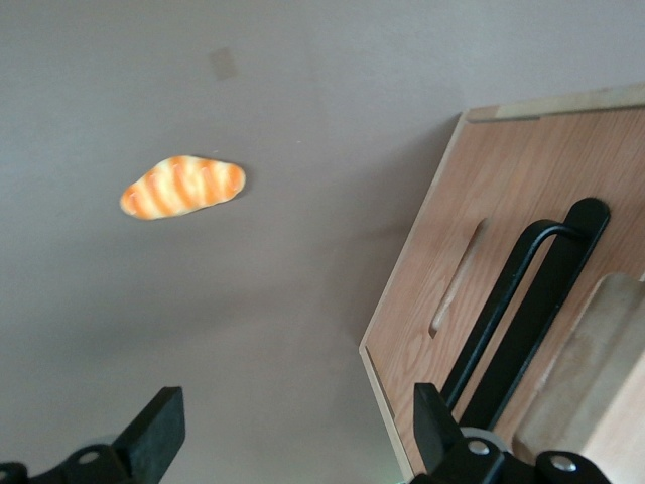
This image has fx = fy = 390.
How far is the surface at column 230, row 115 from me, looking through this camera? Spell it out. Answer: forty-four centimetres
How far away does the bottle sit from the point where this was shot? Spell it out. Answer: bottle not found
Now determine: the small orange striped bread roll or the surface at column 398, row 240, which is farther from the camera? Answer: the surface at column 398, row 240
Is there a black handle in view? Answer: yes
